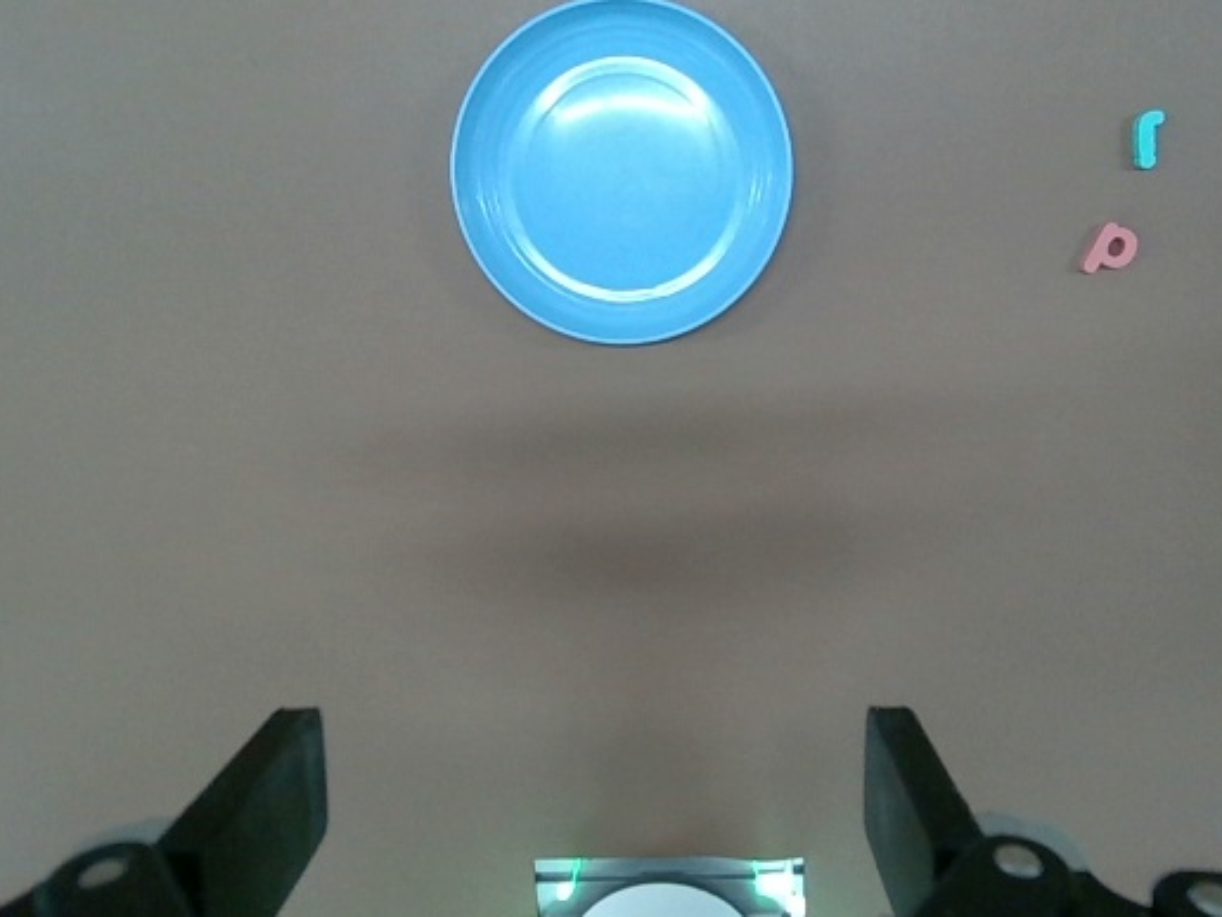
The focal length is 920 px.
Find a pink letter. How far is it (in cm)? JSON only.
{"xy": [1114, 245], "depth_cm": 55.6}
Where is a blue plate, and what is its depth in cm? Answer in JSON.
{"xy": [619, 167], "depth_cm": 54.8}
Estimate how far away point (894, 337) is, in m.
0.572
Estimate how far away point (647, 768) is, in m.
0.642
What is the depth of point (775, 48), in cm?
53.8
